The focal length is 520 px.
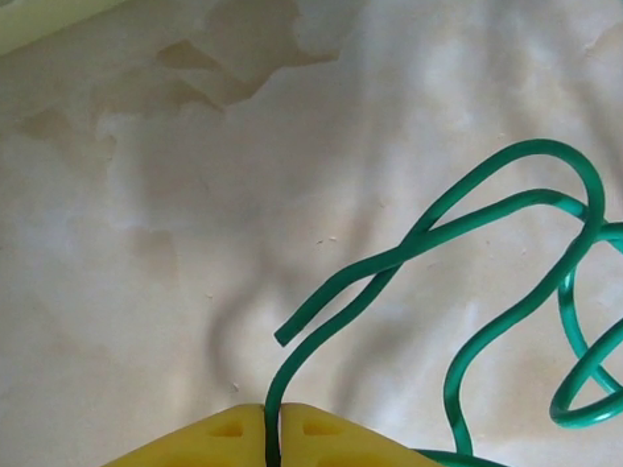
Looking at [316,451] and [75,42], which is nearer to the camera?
[316,451]

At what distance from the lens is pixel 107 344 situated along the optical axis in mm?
109

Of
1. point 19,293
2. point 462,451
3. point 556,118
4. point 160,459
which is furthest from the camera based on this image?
point 556,118

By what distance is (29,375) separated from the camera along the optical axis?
0.103 metres

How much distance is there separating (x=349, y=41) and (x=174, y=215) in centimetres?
6.7

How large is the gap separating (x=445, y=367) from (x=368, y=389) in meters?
0.021

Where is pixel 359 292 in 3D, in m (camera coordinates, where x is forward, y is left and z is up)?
(0.126, -0.011, -0.014)

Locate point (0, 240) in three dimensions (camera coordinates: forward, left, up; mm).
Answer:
(106, 67, -2)

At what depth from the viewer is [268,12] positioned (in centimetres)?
13.6

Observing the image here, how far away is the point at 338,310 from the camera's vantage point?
0.408 feet

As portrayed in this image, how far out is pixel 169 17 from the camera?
0.418ft

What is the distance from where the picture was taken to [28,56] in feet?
0.379

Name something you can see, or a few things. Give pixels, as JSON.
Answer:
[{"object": "green cable", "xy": [543, 148]}]

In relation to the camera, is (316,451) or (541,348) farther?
(541,348)

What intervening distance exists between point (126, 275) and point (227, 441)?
0.052 m

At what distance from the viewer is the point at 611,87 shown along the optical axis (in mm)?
163

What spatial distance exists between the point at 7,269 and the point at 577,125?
0.511 feet

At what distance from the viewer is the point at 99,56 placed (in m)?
0.120
